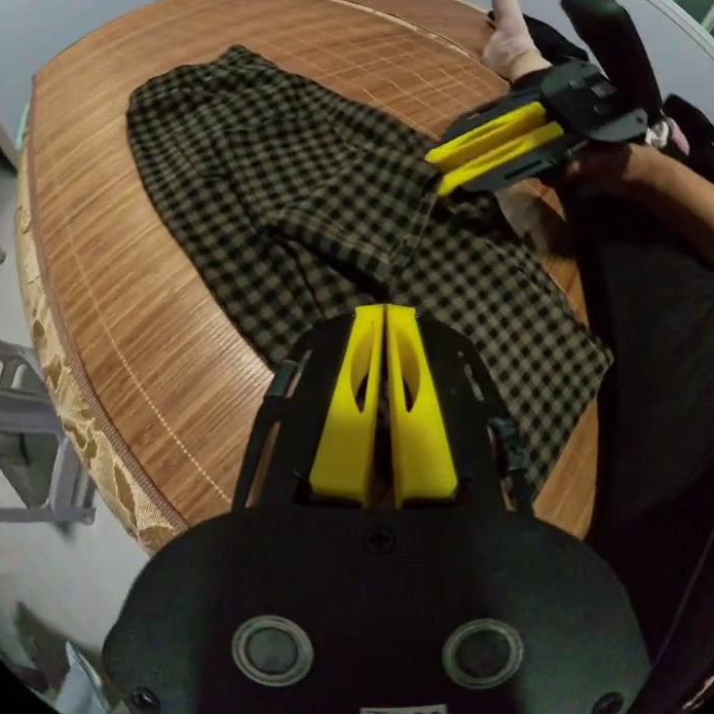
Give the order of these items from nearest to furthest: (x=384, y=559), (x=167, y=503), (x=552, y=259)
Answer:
1. (x=384, y=559)
2. (x=167, y=503)
3. (x=552, y=259)

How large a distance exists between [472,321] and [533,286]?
78mm

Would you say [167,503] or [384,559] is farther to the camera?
[167,503]

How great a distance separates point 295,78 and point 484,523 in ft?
1.431

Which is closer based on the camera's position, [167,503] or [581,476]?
[167,503]

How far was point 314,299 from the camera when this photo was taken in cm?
22.2

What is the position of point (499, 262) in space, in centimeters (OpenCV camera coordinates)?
(13.4, -8.6, 24.1)

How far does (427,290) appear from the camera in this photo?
0.769ft

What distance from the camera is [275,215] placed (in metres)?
0.224

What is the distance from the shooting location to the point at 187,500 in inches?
7.35

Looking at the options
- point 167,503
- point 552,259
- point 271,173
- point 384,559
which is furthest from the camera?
point 552,259

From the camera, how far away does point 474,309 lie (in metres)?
0.235

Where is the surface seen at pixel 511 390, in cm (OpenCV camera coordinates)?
(12.9, 3.2, 22.3)

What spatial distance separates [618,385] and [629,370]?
0.021m

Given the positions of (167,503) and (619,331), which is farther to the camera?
(619,331)

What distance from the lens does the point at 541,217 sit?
0.985ft

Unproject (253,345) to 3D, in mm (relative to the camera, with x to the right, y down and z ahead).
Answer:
(-80, -7, 217)

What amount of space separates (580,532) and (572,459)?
94mm

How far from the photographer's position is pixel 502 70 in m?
0.367

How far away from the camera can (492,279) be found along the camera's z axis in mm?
240

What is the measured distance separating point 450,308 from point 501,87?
21.64 inches

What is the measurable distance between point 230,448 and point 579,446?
0.331 meters

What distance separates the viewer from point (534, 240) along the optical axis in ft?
0.944
